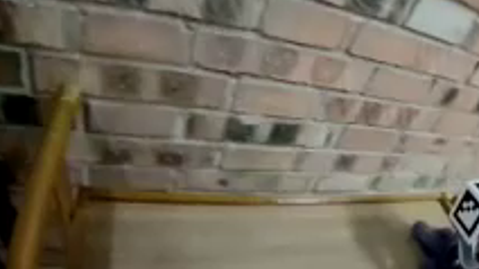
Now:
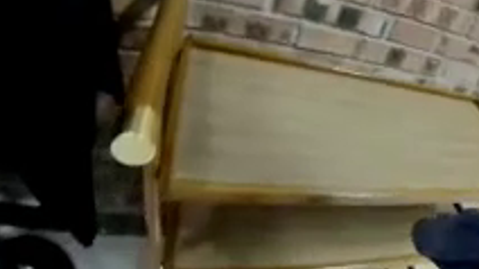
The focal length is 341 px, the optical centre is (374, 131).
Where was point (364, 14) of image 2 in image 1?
[304, 128]
